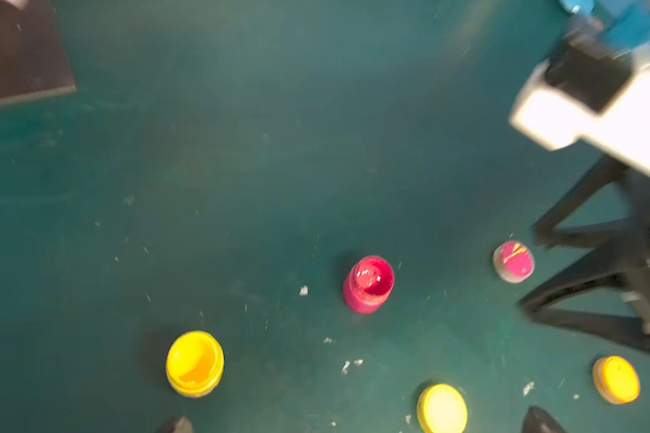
In order to align with the yellow lid at pixel (441,411), should the arm translate left or right? Return JSON.
=> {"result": "right"}
Distance between end-effector fingertips and the open yellow jar at pixel (193,364) (centimeters)? Return JSON.
=> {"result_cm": 19.2}
Work out how far the yellow lid at pixel (441,411) is from the camera's viewpoint. In centimeters, please. Return JSON.
=> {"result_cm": 29.0}
